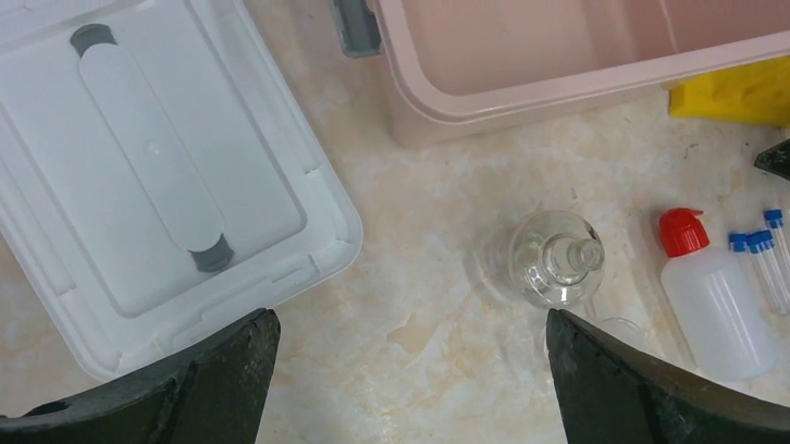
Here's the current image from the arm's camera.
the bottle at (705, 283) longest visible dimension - 15.1 cm
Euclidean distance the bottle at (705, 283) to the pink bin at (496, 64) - 25.4 cm
